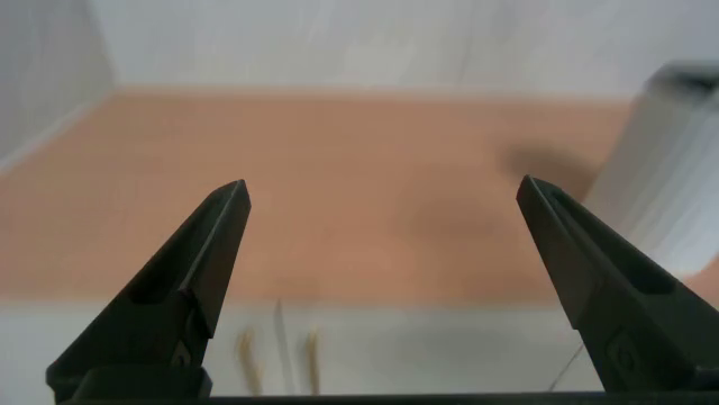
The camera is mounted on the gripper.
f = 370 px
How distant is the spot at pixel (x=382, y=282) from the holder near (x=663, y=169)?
Approx. 322 mm.

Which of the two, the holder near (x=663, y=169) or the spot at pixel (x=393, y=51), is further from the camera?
The spot at pixel (x=393, y=51).

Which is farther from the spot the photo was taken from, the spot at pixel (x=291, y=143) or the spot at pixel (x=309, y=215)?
The spot at pixel (x=291, y=143).

